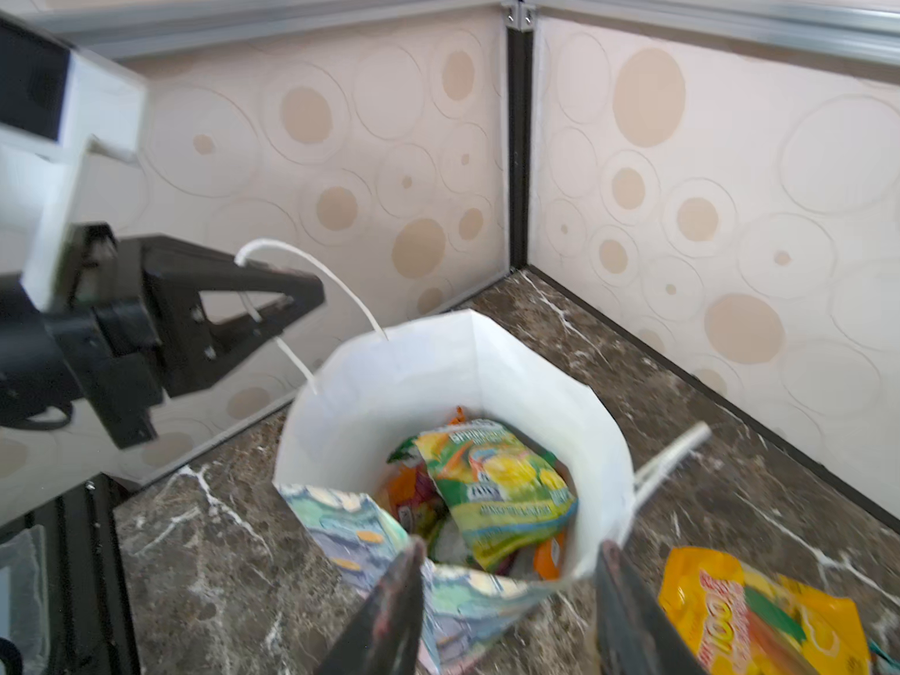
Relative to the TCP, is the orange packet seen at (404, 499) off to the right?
No.
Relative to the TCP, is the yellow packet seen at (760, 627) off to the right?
Yes.
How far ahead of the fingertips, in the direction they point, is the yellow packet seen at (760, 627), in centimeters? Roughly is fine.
About 14 cm.
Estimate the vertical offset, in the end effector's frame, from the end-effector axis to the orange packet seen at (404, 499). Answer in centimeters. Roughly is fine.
20 cm down.
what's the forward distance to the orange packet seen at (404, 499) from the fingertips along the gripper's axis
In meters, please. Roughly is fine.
About 0.21 m.
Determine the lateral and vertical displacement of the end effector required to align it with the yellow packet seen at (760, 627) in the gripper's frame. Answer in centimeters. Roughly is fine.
22 cm to the right, 28 cm down.
